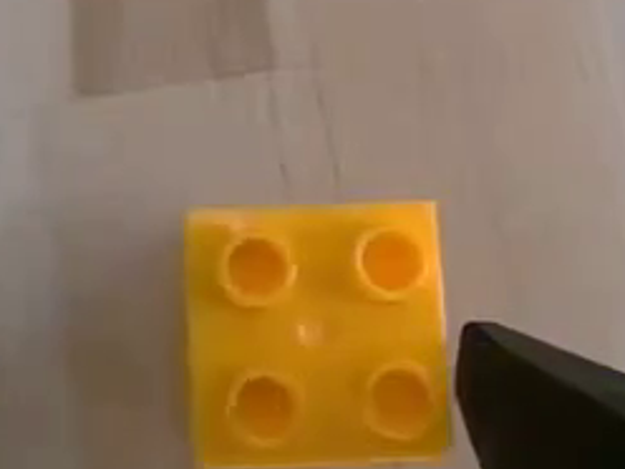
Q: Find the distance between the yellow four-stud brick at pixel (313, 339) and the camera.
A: The yellow four-stud brick at pixel (313, 339) sits about 10.1 cm away.
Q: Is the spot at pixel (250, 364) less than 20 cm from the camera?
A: Yes.
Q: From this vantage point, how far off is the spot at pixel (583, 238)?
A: It's 13.2 cm away.
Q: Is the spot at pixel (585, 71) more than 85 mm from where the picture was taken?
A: Yes.
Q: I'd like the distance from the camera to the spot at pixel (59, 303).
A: Approximately 11.3 cm.
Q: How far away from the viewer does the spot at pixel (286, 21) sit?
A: That's 12.6 cm.
